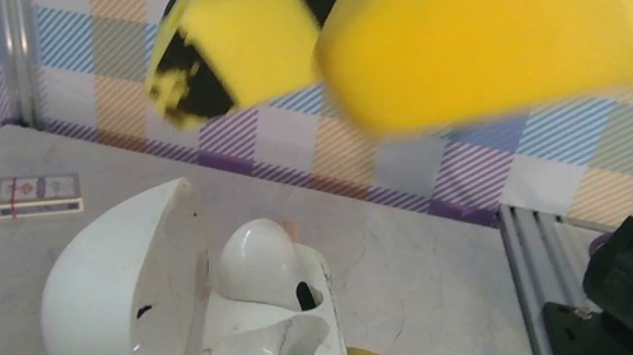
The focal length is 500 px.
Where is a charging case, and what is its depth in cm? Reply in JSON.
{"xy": [149, 346], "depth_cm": 5.5}
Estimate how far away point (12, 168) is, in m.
0.629
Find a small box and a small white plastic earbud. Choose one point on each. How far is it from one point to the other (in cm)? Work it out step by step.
Small box: at (22, 196), depth ≈ 54.0 cm
Small white plastic earbud: at (260, 264), depth ≈ 7.7 cm
Offset across the image ≈ 27.1 cm
Depth offset = 54.0 − 7.7 = 46.3 cm
Straight-line distance = √(offset across the image² + depth offset²) = √(27.1² + 46.3²) = 53.6 cm
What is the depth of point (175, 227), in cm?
7.1
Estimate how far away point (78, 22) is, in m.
0.733
